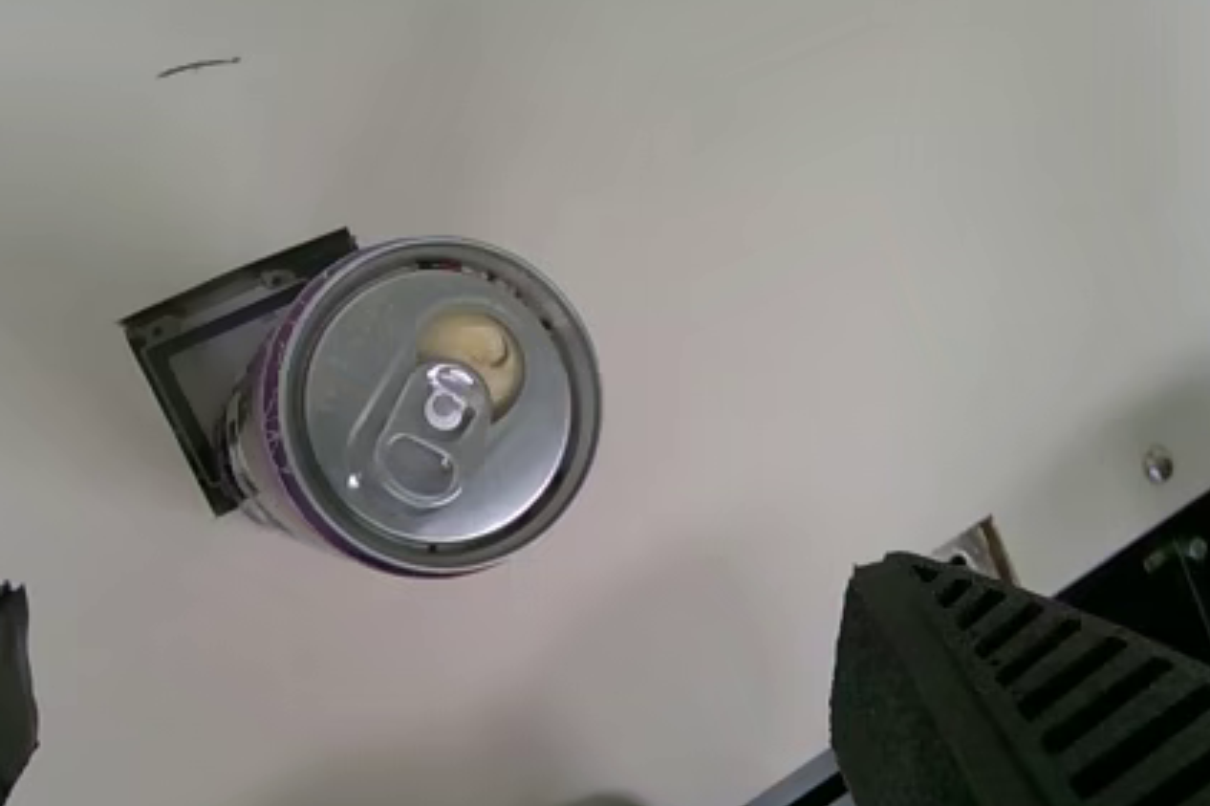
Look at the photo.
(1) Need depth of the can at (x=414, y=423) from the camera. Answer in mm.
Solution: Measured from the camera, the can at (x=414, y=423) is 178 mm away.
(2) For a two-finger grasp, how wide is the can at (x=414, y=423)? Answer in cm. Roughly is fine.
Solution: Side to side, the width of the can at (x=414, y=423) is about 6 cm.
